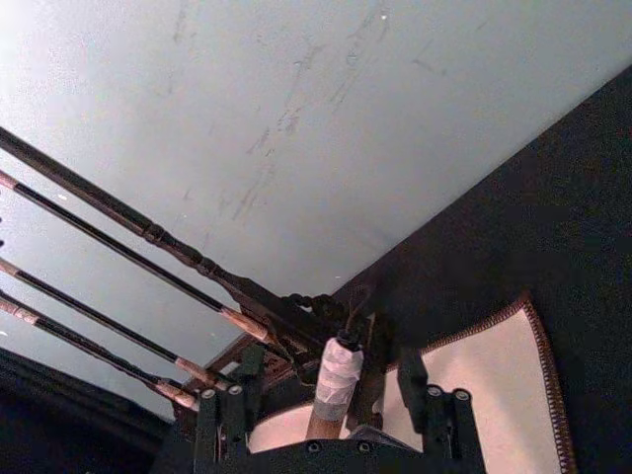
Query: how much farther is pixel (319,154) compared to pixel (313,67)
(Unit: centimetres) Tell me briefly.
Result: Pixel (319,154) is more remote from the camera than pixel (313,67) by 5.5 cm.
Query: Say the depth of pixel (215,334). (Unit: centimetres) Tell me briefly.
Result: The distance between the lens and pixel (215,334) is 66.6 cm.
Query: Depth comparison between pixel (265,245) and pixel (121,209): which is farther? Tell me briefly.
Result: Out of pixel (265,245) and pixel (121,209), the one further from the camera is pixel (265,245).
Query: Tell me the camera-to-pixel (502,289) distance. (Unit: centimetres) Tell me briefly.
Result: The estimated depth of pixel (502,289) from the camera is 24.9 cm.
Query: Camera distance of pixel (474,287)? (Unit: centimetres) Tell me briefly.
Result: The distance from the camera to pixel (474,287) is 27.5 cm.
